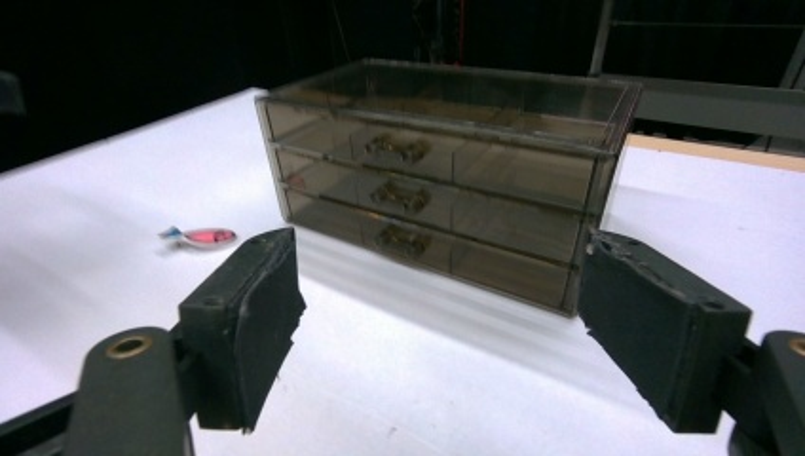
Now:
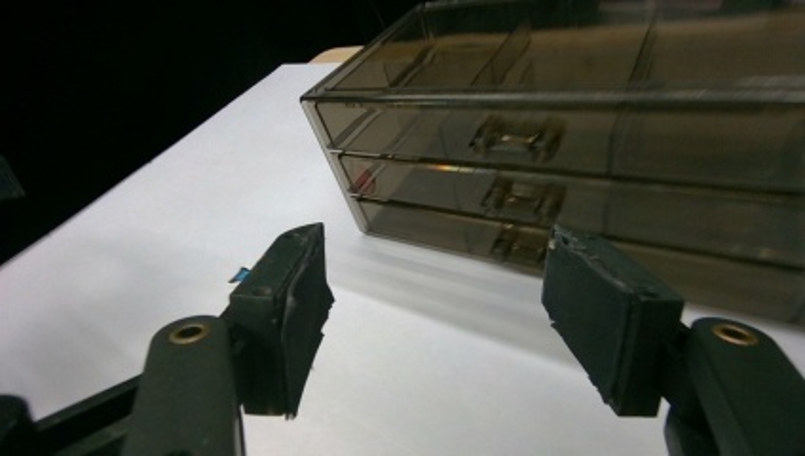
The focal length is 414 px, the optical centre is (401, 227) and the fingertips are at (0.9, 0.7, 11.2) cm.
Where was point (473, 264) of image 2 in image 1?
[361, 251]
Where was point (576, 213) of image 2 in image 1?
[433, 211]
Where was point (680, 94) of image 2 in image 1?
[507, 132]
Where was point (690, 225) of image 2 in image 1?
[503, 227]
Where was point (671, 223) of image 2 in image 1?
[491, 224]
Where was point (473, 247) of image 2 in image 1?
[366, 239]
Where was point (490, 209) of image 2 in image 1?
[376, 202]
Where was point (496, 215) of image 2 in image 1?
[381, 210]
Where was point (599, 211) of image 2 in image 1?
[447, 211]
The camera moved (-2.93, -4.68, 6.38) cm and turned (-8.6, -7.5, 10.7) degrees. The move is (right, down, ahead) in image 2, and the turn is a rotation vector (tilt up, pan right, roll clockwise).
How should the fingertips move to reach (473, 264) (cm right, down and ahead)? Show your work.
Match in image 1: (361, 251)
Lens distortion: small
With the camera's turn undone = (361, 251) rotated by (8.6, 7.5, -10.7) degrees = (414, 191)
Shift in y = 191 − 264 = -73 px
Pixels from centre = 191 − 227 = -36 px
Depth = (focal length × move down − pixels from centre × move ahead) / shift = (414 × (-4.68) − (-36) × 6.38) / (-73) = (-1937.52 − (-229.68)) / (-73) = -1707.84 / (-73) = 23.4 cm
Right of the camera = (x − centre x) × depth / focal length = (473 − 401) × 23.4 / 414 = 4.1 cm
Down from the camera = (y − centre y) × depth / focal length = (264 − 227) × 23.4 / 414 = 2.1 cm
Offset = (right, down, depth) − fingertips = (4.1, 2.1, 23.4) − (0.9, 0.7, 11.2) = (3.2, 1.4, 12.2) cm
Would the fingertips close on that exact spot? no
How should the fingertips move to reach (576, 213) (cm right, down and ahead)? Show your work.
Match in image 1: (433, 211)
Lens distortion: small
With the camera's turn undone = (433, 211) rotated by (8.6, 7.5, -10.7) degrees = (480, 136)
Shift in x = 480 − 576 = -96 px
Pixels from centre = 480 − 401 = 79 px
Depth = (focal length × move right − pixels from centre × move ahead) / shift = (414 × (-2.93) − 79 × 6.38) / (-96) = (-1213.02 − 504.02) / (-96) = -1717.04 / (-96) = 17.9 cm
Right of the camera = (x − centre x) × depth / focal length = (576 − 401) × 17.9 / 414 = 7.6 cm
Down from the camera = (y − centre y) × depth / focal length = (213 − 227) × 17.9 / 414 = -0.6 cm
Offset = (right, down, depth) − fingertips = (7.6, -0.6, 17.9) − (0.9, 0.7, 11.2) = (6.7, -1.3, 6.7) cm
Would the fingertips close on that exact spot? no
